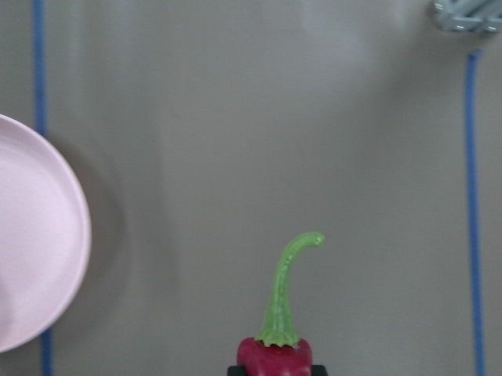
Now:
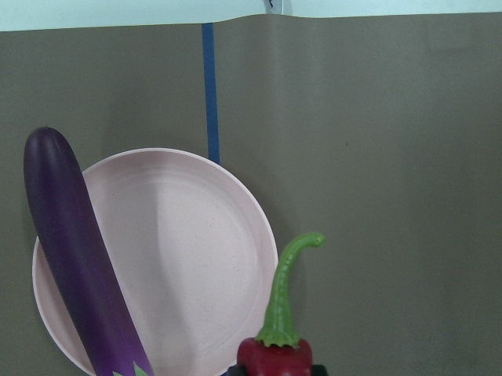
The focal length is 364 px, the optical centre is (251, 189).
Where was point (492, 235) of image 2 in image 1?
[317, 211]
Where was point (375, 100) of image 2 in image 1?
[208, 74]
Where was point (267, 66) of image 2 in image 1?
[99, 34]
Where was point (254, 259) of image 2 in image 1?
[75, 227]
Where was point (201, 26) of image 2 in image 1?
out of view
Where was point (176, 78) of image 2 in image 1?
[5, 41]
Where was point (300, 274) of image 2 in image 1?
[126, 244]
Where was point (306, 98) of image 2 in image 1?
[138, 68]
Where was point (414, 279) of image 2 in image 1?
[239, 251]
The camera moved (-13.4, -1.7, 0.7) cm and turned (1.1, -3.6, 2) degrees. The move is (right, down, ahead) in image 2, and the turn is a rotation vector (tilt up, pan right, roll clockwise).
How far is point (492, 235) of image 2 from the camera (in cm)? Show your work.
Same point in image 1: (317, 211)
Lens distortion: small
Corrected for the turn = (317, 211) rotated by (-1.1, 3.6, -2) degrees = (342, 216)
Disparity in x = 342 - 492 = -150 px
Pixels from centre = 342 - 251 = 91 px
Depth = (focal length · move right - pixels from centre · move ahead) / disparity = (364 · (-13.4) - 91 · 0.7) / (-150) = (-4877.6 - 63.7) / (-150) = -4941.3 / (-150) = 32.9 cm
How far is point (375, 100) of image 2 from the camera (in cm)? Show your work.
Same point in image 1: (208, 74)
Lens distortion: small
Corrected for the turn = (208, 74) rotated by (-1.1, 3.6, -2) degrees = (227, 83)
Disparity in x = 227 - 375 = -148 px
Pixels from centre = 227 - 251 = -24 px
Depth = (focal length · move right - pixels from centre · move ahead) / disparity = (364 · (-13.4) - (-24) · 0.7) / (-148) = (-4877.6 - (-16.8)) / (-148) = -4860.8 / (-148) = 32.8 cm
